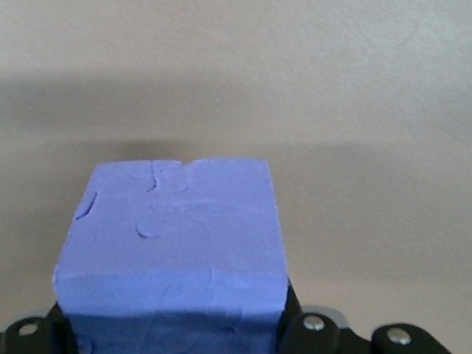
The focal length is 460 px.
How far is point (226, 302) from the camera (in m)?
0.110
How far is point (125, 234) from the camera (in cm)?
12.0
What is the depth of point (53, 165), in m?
0.261
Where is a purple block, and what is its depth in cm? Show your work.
Location: (170, 272)
Edge pixels: (54, 275), (287, 275)
Apparent size = 287 - 54 = 233 px
True size ≈ 5.6 cm
Depth = focal length * true size / apparent size = 460 * 5.6 / 233 = 11.1 cm
